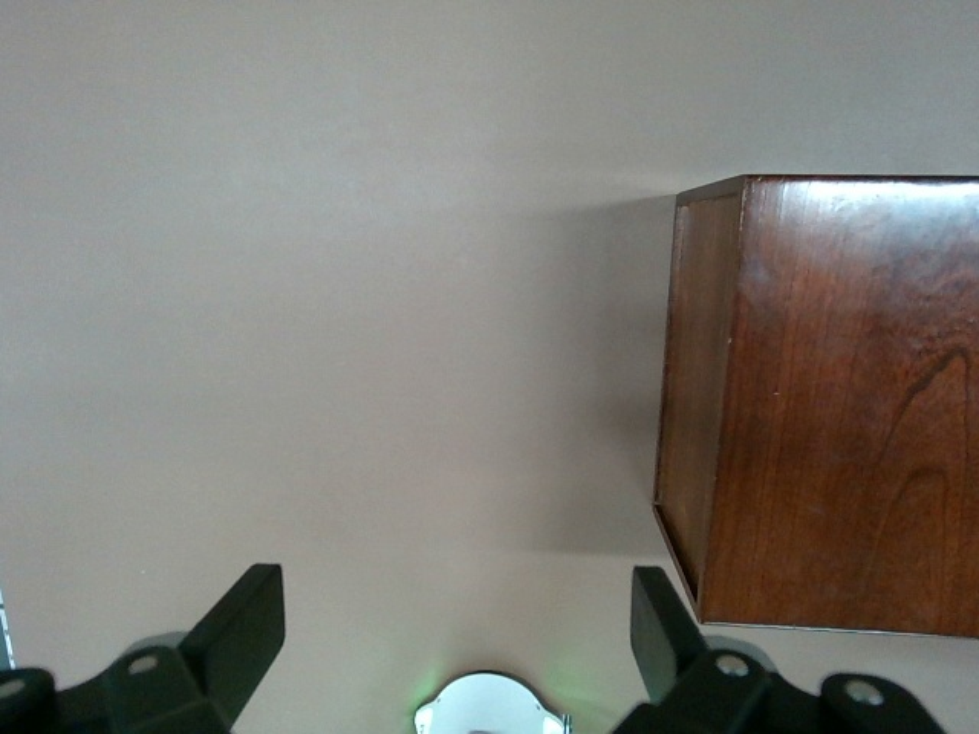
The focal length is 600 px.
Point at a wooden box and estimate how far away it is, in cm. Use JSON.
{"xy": [817, 473], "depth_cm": 43.7}
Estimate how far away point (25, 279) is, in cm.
67.5
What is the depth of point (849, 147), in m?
0.578
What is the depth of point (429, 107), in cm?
60.1
